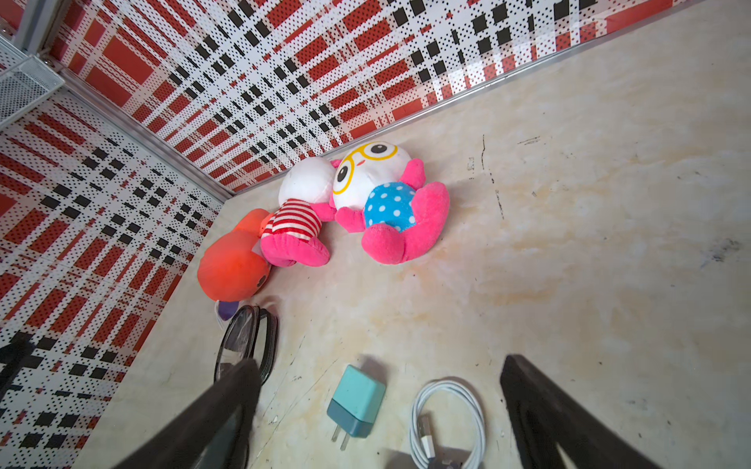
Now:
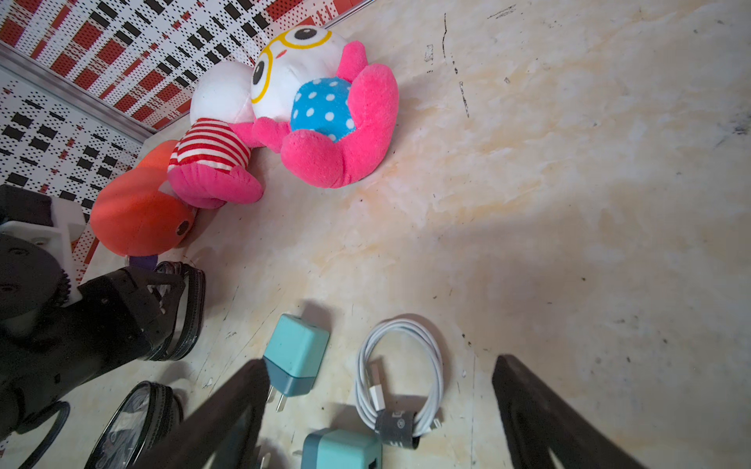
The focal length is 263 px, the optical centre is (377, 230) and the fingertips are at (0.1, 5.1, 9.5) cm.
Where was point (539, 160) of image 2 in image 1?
[562, 261]
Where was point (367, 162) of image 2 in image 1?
[422, 247]
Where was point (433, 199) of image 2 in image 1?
[475, 282]
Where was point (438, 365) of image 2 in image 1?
[480, 423]
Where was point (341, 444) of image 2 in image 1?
out of view
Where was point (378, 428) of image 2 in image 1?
out of view
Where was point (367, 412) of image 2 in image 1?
[420, 459]
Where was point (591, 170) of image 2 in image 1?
[604, 274]
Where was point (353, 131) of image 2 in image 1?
[413, 225]
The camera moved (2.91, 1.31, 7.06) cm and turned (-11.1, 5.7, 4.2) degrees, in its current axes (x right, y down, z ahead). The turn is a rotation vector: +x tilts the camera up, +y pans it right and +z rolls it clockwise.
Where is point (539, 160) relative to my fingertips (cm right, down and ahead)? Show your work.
Same point in image 1: (562, 261)
Lens distortion: small, but non-square pixels can throw off triangulation
Depth ≈ 19.0 cm
Right of the camera ≈ 11.7 cm
Down from the camera ≈ -4.8 cm
Offset = (right, down, depth) − fingertips = (11.7, -4.8, 19.0) − (0.1, 5.1, 9.5) = (11.6, -9.9, 9.5) cm
Between the fingers? no
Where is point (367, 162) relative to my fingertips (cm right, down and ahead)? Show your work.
Same point in image 1: (422, 247)
Lens distortion: small, but non-square pixels can throw off triangulation
Depth ≈ 23.3 cm
Right of the camera ≈ -0.9 cm
Down from the camera ≈ -5.6 cm
Offset = (right, down, depth) − fingertips = (-0.9, -5.6, 23.3) − (0.1, 5.1, 9.5) = (-1.0, -10.7, 13.8) cm
Between the fingers? no
